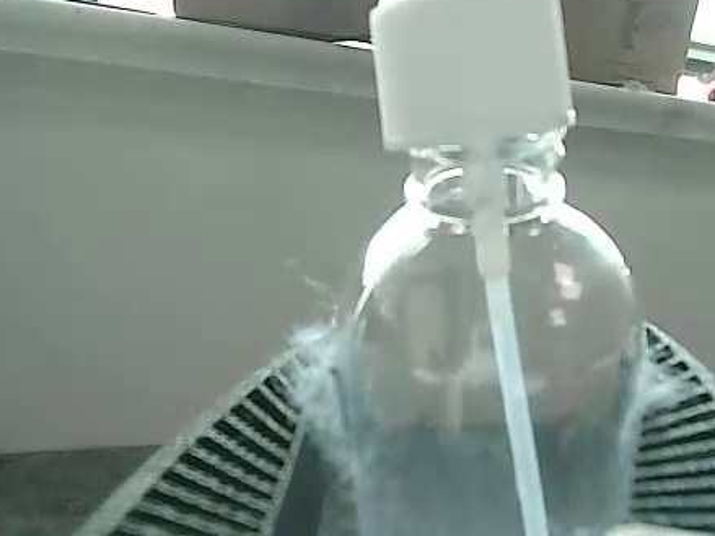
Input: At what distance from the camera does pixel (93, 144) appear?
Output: about 43.0 centimetres
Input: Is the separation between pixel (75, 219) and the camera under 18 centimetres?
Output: no
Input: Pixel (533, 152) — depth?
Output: about 9.7 centimetres
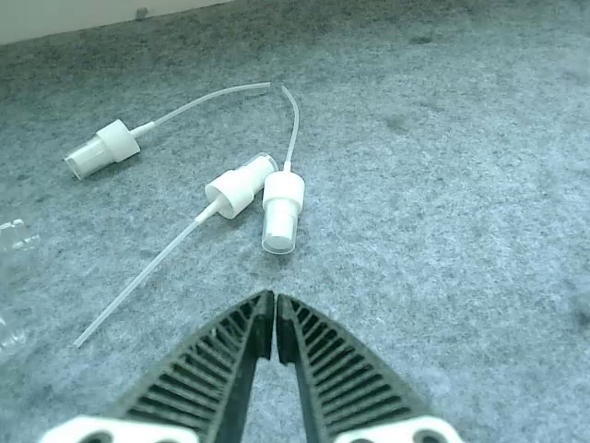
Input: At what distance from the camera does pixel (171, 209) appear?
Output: about 24.0 centimetres
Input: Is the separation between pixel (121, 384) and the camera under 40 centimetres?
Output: yes
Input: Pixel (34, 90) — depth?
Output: about 31.8 centimetres
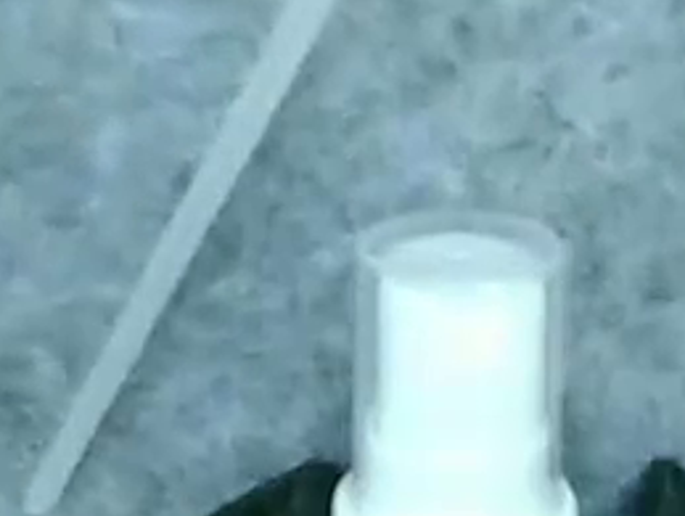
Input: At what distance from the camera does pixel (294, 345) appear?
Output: about 11.1 centimetres
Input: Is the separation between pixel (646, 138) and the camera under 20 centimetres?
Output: yes
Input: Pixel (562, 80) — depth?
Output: about 9.9 centimetres
